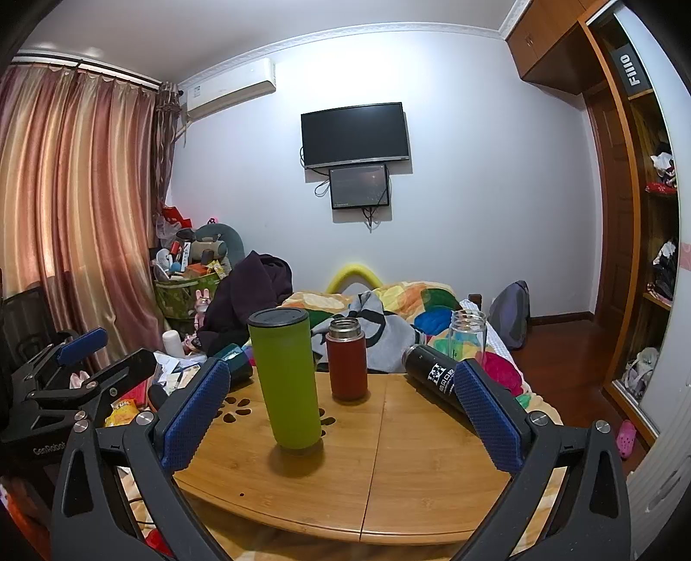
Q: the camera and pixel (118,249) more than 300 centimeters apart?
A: No
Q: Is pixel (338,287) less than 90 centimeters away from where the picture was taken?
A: No
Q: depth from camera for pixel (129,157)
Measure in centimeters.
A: Looks like 144.3 centimeters.
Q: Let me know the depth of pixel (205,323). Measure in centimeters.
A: It's 115.4 centimeters away.
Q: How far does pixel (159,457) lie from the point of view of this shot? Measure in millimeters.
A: 53 millimeters.
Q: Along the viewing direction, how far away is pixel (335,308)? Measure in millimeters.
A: Pixel (335,308) sits about 1097 millimeters away.
